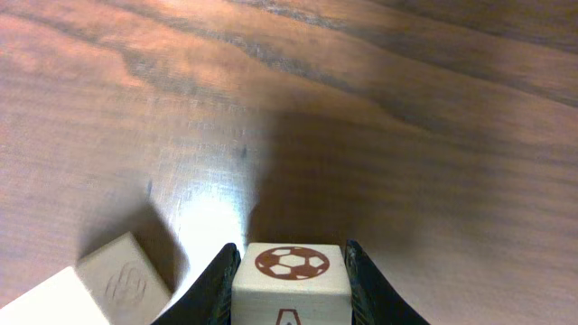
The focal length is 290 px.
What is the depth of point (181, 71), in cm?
10.3
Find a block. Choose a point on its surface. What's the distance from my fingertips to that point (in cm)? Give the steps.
Where the fingertips would meet: at (285, 268), depth ≈ 9.5 cm
Block: at (292, 289), depth ≈ 7.1 cm
Ahead = object depth - fingertip depth = 7.1 - 9.5 = -2.4 cm
Right of the fingertips ≈ 0.2 cm
Down from the fingertips ≈ -0.4 cm
Distance = sqrt(ahead^2 + right^2 + down^2) = sqrt((-2.4)^2 + 0.2^2 + (-0.4)^2) = 2.4 cm
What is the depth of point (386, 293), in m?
0.062
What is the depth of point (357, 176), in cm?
10.2
